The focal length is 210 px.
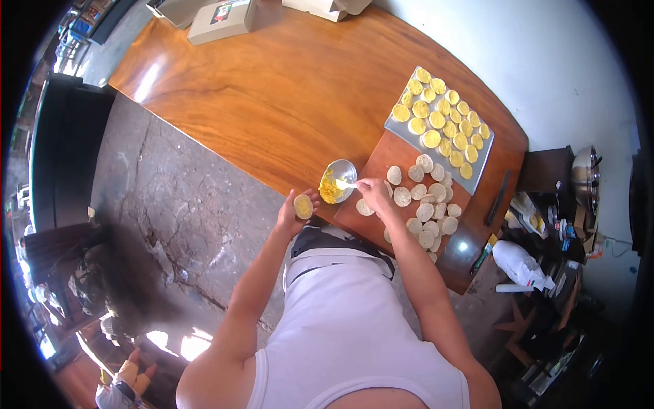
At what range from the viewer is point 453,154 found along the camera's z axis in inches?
26.24

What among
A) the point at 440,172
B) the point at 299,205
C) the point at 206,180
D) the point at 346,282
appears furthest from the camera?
the point at 206,180

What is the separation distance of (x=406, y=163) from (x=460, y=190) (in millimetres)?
262

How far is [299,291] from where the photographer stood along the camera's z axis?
0.394 meters

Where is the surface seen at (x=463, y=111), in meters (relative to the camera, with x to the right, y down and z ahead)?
(0.558, -0.373, 0.658)

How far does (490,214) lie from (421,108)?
0.538 metres

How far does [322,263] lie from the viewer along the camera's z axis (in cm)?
47.7

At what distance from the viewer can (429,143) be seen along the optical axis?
0.651m

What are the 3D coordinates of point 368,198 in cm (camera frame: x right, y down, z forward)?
(10.7, -1.2, 52.3)

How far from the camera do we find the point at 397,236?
459mm

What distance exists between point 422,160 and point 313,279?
510mm

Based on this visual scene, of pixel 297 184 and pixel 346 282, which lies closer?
pixel 346 282

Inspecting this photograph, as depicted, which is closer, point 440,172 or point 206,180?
point 440,172

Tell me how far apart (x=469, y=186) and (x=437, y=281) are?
51.1 cm

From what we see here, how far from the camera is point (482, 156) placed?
675mm

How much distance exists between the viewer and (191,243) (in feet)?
4.744

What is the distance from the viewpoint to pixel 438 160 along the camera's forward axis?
27.20 inches

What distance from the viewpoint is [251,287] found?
1.307ft

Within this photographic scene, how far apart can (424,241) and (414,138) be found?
0.361 meters

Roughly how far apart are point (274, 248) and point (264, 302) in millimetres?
135

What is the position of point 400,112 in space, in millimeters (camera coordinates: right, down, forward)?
(254, -311, 645)

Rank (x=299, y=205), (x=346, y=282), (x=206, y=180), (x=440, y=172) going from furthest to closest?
(x=206, y=180), (x=440, y=172), (x=299, y=205), (x=346, y=282)

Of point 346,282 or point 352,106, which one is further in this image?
point 352,106
